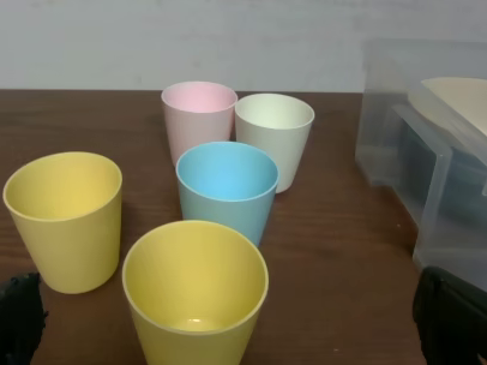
<question>Which way, left or right, should the view swing so the shot moves off the blue cup located at 227,173 and onto the yellow cup located at 62,195?</question>
<answer>left</answer>
<question>If the yellow cup located at 62,195 and the blue cup located at 227,173 are sorted by x with reverse=True, which ends up last, the yellow cup located at 62,195 or the blue cup located at 227,173?</question>
<answer>the yellow cup</answer>
